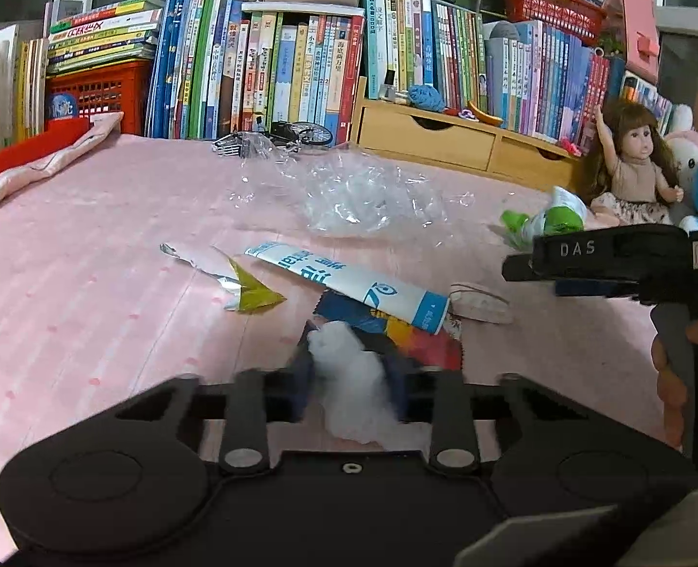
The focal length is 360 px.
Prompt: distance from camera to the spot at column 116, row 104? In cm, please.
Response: 46.6

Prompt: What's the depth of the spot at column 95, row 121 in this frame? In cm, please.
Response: 46.6

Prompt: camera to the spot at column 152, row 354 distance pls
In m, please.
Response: 0.159

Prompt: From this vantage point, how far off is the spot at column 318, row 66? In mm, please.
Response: 526

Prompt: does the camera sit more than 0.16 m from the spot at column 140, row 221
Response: yep

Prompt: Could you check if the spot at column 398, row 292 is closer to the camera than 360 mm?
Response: yep

